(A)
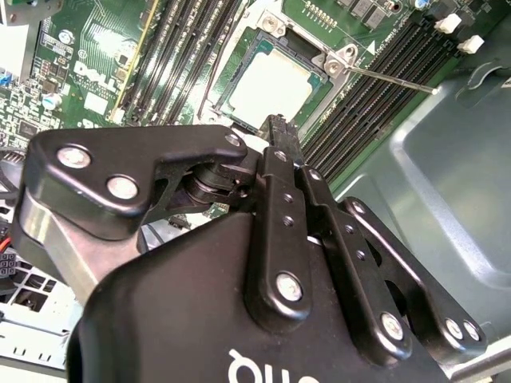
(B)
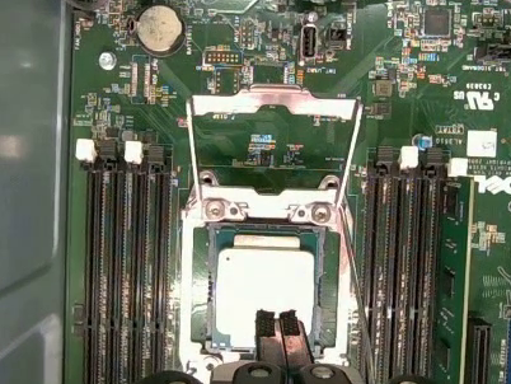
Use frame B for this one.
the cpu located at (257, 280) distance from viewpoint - 224 millimetres.
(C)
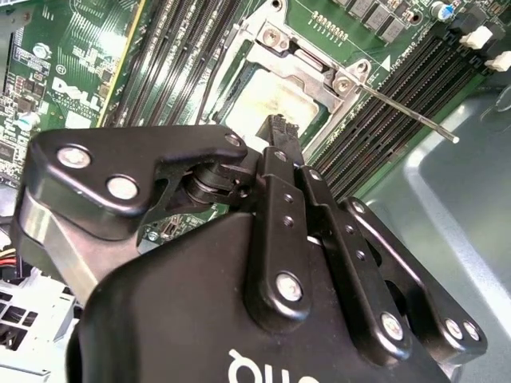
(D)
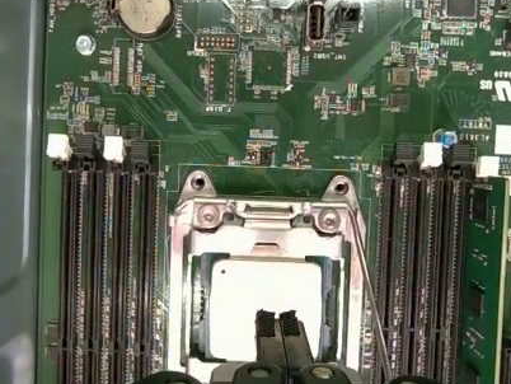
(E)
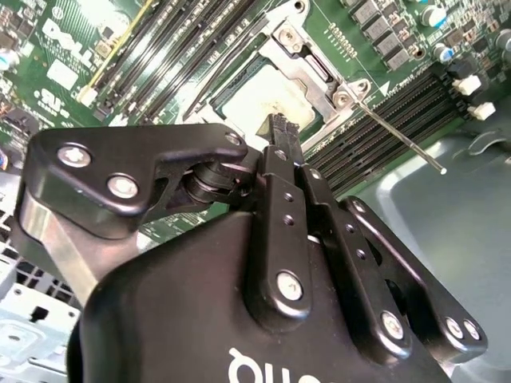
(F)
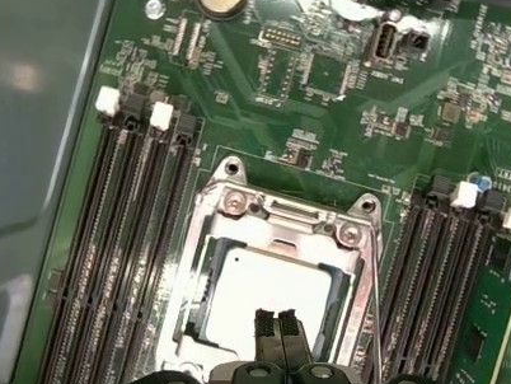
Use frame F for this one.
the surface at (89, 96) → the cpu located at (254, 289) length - 101 millimetres.
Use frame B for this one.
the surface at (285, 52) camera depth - 224 millimetres.
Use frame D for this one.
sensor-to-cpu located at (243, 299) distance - 196 millimetres.
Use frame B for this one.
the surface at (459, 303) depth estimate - 205 millimetres.
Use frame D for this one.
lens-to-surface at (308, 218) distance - 198 millimetres.
